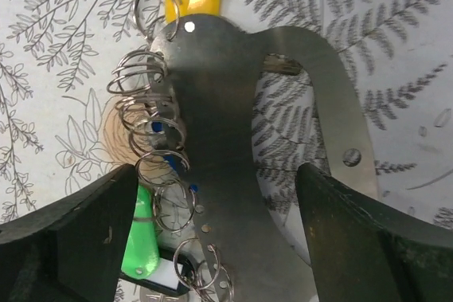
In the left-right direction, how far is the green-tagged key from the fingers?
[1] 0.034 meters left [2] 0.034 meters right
1
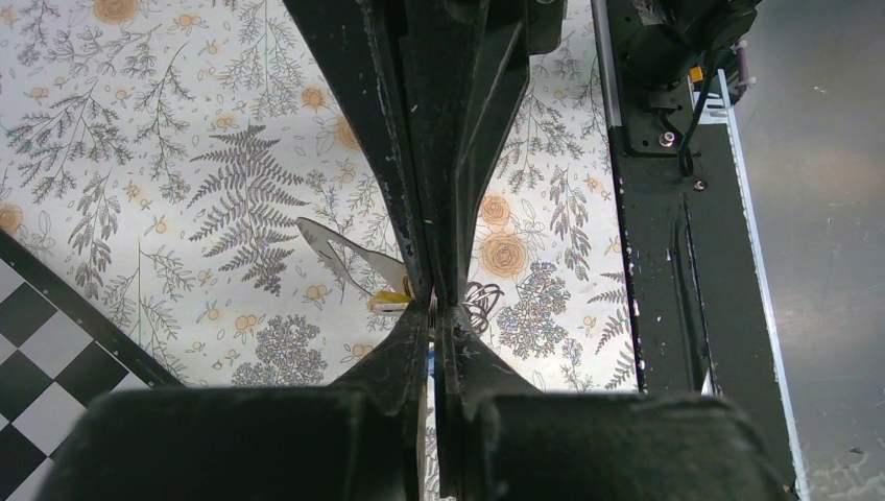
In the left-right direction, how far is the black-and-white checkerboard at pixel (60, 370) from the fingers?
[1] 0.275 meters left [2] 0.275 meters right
1
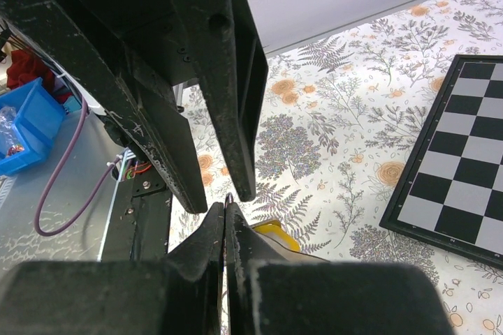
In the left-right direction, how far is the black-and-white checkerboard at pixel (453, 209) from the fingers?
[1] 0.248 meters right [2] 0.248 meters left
1
